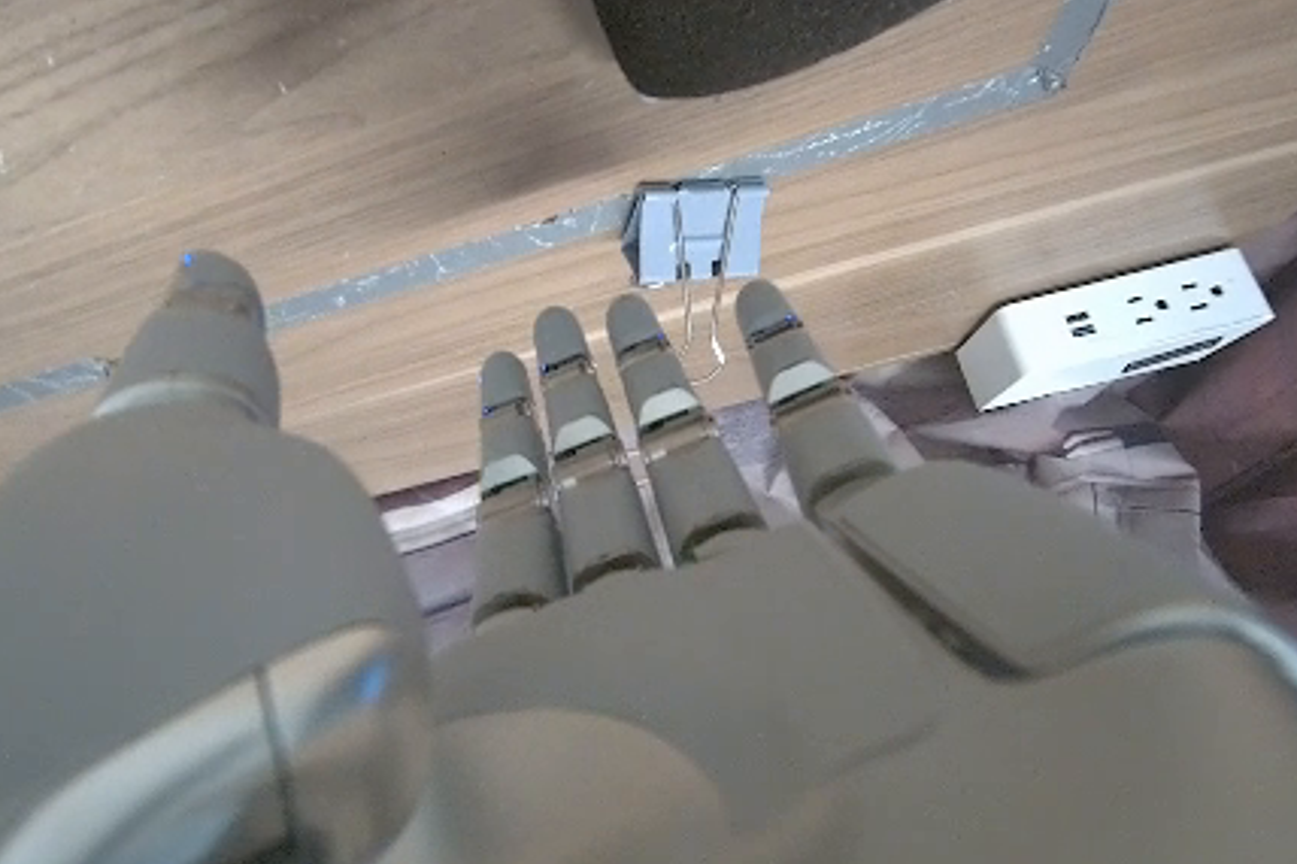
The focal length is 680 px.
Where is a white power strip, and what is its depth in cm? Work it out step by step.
Pixel: (1113, 328)
Edges: (1101, 279), (1124, 373)
Apparent size = √((1124 - 1101)² + (373 - 279)²) = 97 px
Actual size ≈ 5.6 cm
Depth = focal length × actual size / apparent size = 680 × 5.6 / 97 = 39.3 cm
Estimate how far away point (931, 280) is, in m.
0.369
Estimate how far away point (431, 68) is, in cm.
18.6
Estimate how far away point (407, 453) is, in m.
0.464
